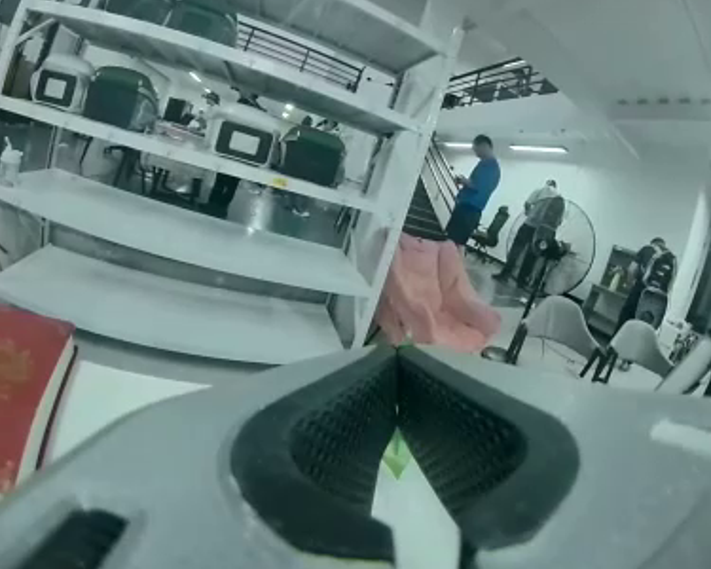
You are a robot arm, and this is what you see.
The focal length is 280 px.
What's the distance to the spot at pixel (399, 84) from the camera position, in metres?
1.549 metres
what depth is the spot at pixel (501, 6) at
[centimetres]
130.6 centimetres
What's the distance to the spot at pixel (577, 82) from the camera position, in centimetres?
187.6 centimetres
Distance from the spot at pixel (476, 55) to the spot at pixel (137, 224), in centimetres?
578.3 centimetres
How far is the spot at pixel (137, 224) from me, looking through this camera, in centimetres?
118.3 centimetres
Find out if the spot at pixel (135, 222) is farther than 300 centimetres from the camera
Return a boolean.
False
